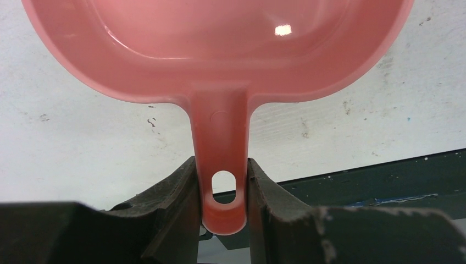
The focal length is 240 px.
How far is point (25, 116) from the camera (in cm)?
18.4
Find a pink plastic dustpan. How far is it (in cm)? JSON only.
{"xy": [217, 57], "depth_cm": 11.9}
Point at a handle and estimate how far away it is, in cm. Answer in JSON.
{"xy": [218, 113], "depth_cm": 10.2}
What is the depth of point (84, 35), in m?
0.103
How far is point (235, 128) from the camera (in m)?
0.105
